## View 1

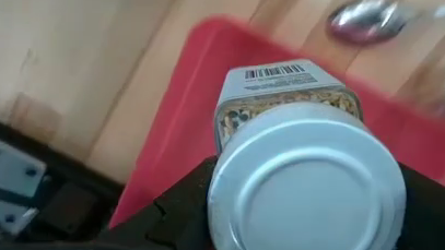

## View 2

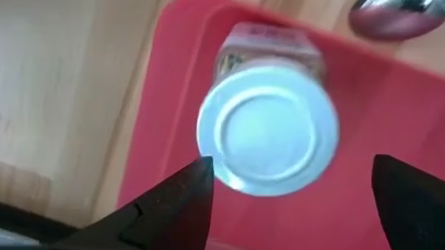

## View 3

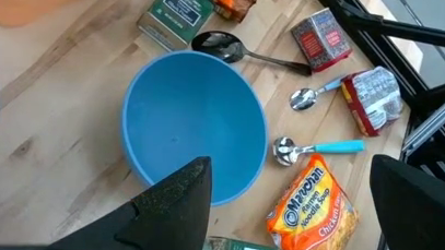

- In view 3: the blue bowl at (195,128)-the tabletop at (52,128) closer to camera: tabletop
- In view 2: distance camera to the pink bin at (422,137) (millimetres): 216
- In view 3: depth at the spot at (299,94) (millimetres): 508
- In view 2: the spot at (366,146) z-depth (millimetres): 224
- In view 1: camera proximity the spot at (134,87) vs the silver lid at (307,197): silver lid at (307,197)
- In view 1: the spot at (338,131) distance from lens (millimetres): 71
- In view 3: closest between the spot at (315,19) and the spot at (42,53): spot at (42,53)
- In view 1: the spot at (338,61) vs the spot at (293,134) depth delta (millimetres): 194
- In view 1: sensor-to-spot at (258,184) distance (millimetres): 74
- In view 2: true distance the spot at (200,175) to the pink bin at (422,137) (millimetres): 183
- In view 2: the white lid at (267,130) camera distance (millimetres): 108
